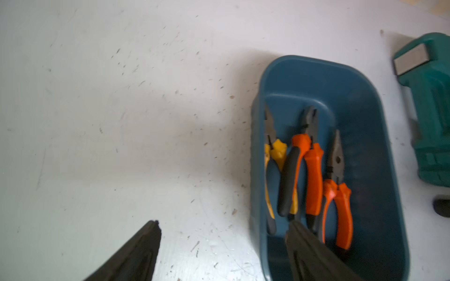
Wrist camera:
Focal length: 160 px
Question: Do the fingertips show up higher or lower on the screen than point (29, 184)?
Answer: lower

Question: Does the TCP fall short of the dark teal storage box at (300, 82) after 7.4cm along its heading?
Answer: yes

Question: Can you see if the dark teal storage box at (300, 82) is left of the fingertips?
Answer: no

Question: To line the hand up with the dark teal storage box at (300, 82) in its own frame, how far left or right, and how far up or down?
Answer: right by 10.9cm / up by 5.5cm

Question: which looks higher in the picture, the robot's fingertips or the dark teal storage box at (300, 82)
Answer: the dark teal storage box at (300, 82)

